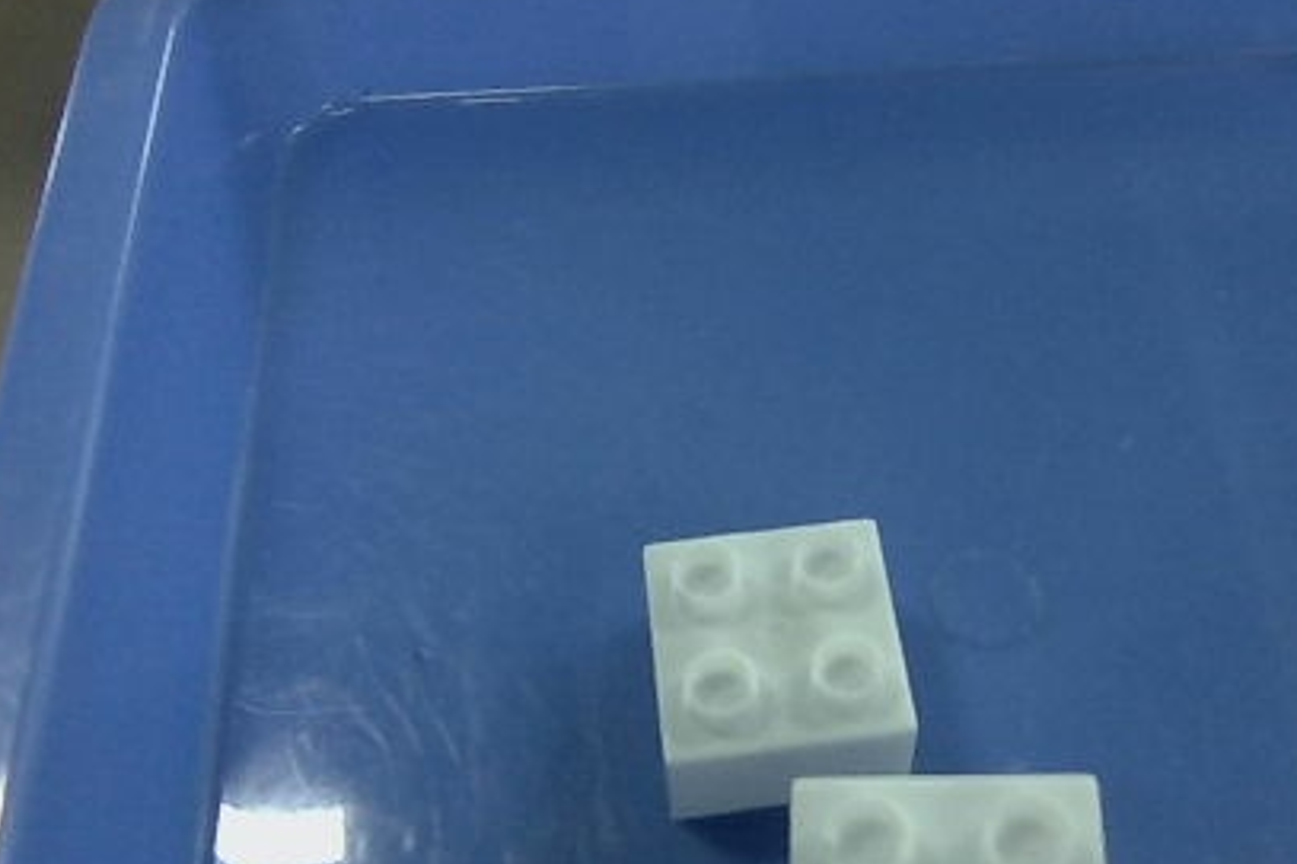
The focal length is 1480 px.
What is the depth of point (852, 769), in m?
0.190
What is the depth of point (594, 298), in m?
0.250
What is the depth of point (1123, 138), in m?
0.276
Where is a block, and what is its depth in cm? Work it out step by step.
Location: (772, 626)
Endpoints: (657, 682), (900, 652)
Apparent span = √((900 − 657)² + (682 − 652)²) = 245 px
Real span ≈ 3.1 cm
Distance from the camera = focal length × real span / apparent span = 1480 × 3.1 / 245 = 18.7 cm
